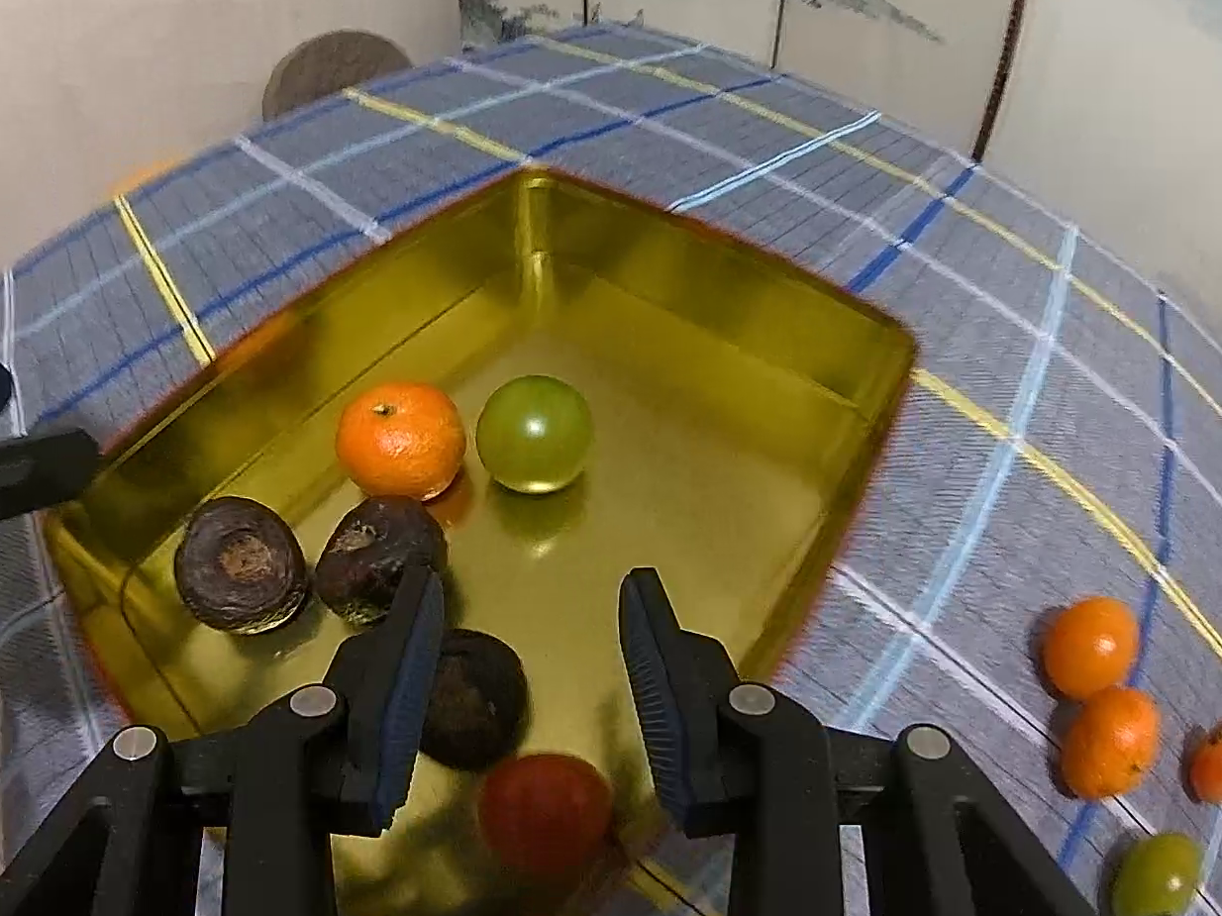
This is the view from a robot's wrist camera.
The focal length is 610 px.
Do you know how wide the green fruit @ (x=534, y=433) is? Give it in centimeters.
Approximately 3.6 cm.
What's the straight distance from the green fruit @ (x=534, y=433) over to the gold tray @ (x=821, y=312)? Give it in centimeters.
Around 11.4 cm, point to point.
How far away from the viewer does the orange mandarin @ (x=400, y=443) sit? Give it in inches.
It's roughly 6.9 in from the lens.
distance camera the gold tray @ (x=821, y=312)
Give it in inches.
I'd estimate 7.8 in.
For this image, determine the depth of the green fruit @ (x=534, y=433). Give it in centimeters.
Around 17.8 cm.
